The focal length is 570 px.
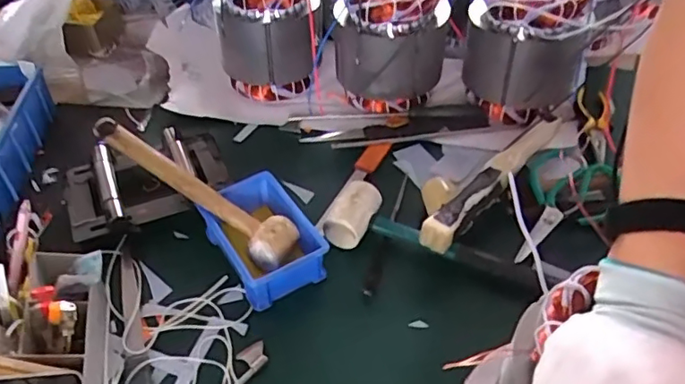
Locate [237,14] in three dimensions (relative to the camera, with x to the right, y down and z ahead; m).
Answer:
(-0.145, -0.245, 0.782)

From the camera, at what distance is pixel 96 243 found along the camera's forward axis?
63.8 centimetres

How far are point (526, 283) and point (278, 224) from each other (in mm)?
275

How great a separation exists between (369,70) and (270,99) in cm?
18.9

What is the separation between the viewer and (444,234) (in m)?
0.582

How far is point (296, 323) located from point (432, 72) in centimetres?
41.4

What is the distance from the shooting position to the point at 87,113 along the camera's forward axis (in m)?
0.890

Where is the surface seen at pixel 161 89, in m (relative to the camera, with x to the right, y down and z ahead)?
(-0.281, -0.160, 0.870)

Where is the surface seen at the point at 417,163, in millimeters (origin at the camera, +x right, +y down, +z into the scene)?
(99, -38, 765)

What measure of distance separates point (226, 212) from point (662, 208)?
0.422 metres

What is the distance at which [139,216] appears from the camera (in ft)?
2.152

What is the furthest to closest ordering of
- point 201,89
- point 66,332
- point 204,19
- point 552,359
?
point 204,19, point 201,89, point 66,332, point 552,359

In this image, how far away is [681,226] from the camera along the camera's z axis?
1.189ft

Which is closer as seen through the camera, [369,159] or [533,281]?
[533,281]

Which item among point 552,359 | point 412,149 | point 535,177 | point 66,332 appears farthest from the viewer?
point 412,149

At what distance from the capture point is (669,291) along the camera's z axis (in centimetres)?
36.5

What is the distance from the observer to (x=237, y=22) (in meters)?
0.755

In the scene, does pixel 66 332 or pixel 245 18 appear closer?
pixel 66 332

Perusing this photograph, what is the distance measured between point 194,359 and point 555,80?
53.9cm

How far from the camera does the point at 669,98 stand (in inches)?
14.90

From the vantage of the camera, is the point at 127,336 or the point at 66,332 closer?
the point at 66,332

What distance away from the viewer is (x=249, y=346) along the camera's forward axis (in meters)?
0.572

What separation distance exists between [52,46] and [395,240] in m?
0.611
